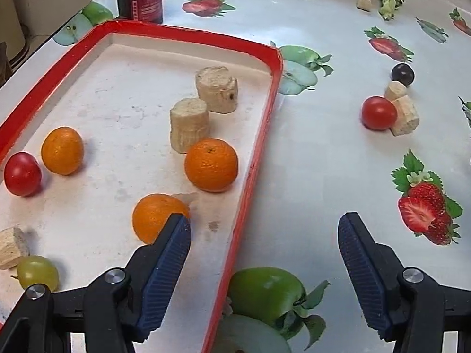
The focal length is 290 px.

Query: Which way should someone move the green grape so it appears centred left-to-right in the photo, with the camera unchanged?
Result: Right
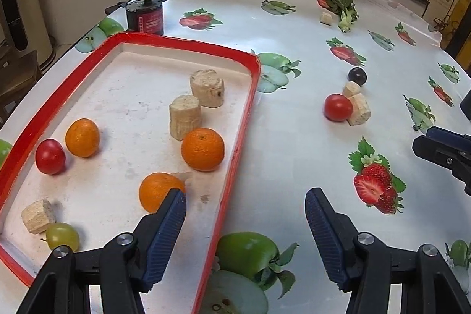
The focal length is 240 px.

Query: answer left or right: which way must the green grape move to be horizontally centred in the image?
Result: Right
